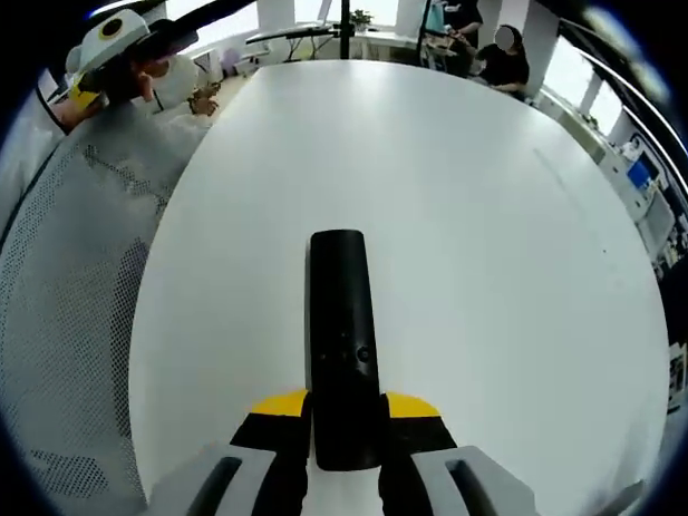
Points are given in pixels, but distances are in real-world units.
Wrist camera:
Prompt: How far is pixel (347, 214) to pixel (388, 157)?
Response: 3.8 inches

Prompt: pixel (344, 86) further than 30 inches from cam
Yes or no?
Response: no

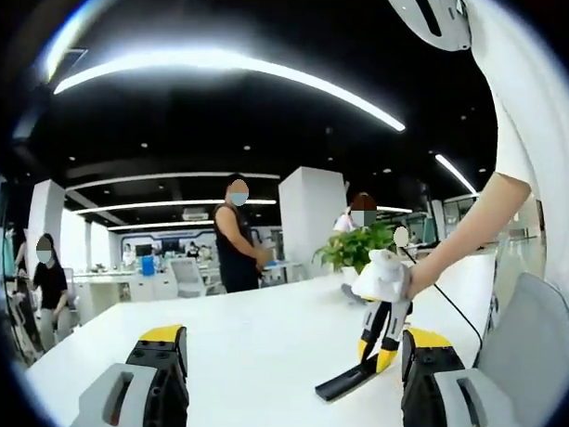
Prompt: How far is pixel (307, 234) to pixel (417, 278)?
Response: 114.3 inches

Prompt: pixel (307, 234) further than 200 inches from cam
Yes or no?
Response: no

